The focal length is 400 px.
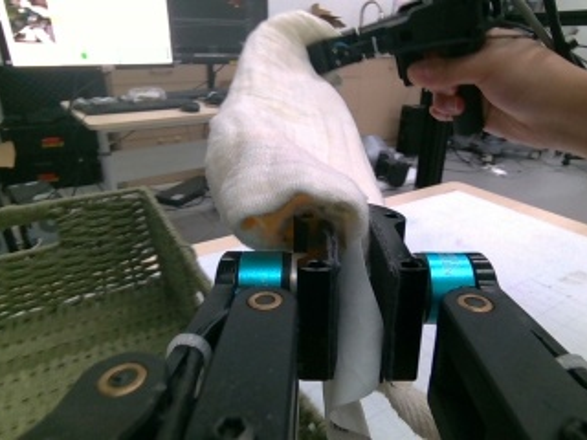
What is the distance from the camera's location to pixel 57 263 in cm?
41.1

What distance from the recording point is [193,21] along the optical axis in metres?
1.755

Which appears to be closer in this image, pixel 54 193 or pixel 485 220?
pixel 485 220

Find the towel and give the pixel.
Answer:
(292, 138)

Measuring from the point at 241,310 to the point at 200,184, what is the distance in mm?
2585

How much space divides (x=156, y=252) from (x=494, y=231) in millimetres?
496

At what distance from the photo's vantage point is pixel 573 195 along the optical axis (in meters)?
2.678

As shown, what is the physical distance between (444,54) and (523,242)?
1.354ft

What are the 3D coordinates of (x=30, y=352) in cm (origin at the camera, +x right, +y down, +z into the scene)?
(-23.9, 12.1, 36.7)

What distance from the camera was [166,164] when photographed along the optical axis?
2015 mm

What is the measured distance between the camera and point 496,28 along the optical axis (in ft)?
0.883

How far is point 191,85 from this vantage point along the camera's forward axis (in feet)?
8.387

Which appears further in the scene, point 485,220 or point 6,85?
point 6,85

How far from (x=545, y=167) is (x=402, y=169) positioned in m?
1.471

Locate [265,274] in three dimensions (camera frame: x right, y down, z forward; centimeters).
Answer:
(-0.6, 1.1, 8.2)

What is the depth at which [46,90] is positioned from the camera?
2606mm

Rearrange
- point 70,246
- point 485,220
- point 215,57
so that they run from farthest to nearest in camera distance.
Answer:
point 215,57 > point 485,220 > point 70,246

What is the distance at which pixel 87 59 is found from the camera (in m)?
1.599
